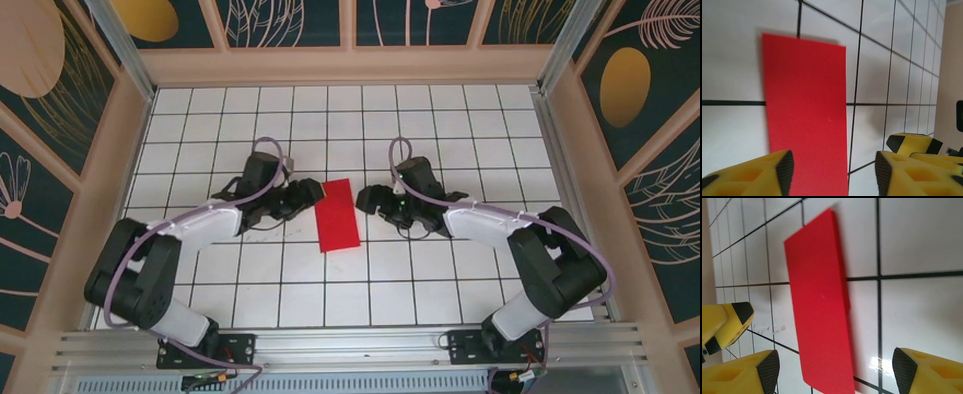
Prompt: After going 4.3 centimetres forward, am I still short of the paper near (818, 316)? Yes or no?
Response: yes

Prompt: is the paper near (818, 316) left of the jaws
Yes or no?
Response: yes

